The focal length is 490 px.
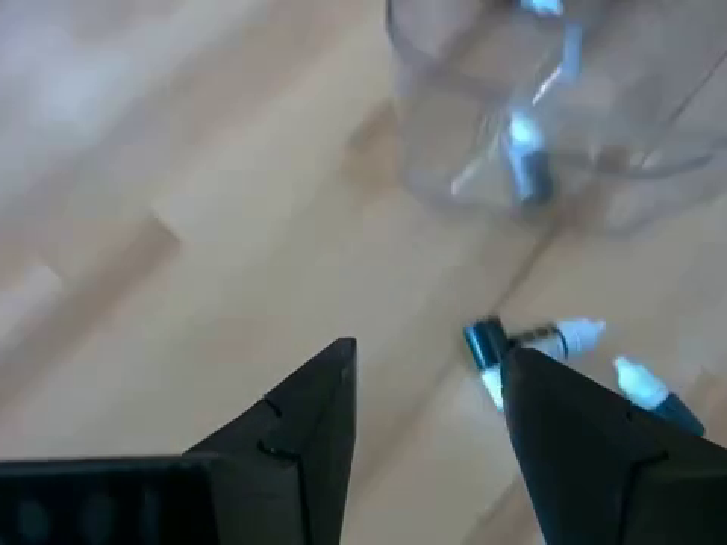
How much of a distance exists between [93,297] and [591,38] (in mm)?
329

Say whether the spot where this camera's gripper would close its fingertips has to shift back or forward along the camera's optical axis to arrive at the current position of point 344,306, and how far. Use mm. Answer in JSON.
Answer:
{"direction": "forward", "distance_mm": 148}

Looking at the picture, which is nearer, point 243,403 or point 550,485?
point 550,485

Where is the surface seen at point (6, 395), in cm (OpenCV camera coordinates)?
(-17.2, 6.0, 24.4)

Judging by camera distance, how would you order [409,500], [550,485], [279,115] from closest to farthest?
[550,485] < [409,500] < [279,115]

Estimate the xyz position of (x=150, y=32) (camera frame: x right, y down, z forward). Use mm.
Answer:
(-127, -144, 301)

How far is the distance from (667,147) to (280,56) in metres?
0.238

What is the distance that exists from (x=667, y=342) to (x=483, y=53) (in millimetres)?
199

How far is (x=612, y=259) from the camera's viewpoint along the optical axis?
0.862 feet

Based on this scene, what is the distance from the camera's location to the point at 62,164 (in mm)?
278

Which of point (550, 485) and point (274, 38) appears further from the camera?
point (274, 38)

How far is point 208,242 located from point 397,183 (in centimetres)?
10.7

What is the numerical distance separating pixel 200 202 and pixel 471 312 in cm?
15.8

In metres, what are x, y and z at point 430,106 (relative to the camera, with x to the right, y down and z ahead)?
(0.040, -0.098, 0.288)

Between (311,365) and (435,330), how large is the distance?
17.1 centimetres

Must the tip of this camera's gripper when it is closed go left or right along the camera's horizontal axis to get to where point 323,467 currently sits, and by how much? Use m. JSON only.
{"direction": "left", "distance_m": 0.022}

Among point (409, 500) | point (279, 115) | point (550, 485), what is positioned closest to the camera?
point (550, 485)

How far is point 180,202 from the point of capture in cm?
27.2

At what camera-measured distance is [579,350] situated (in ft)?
0.813

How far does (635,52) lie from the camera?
300mm

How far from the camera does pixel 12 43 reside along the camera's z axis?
0.298 m

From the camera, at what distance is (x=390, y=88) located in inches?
11.48

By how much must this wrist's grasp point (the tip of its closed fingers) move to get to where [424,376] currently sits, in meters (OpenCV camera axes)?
(0.015, 0.032, 0.138)

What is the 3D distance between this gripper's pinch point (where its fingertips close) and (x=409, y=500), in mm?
151

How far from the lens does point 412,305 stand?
0.841 feet

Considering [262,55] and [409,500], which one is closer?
[409,500]

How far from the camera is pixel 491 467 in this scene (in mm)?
234
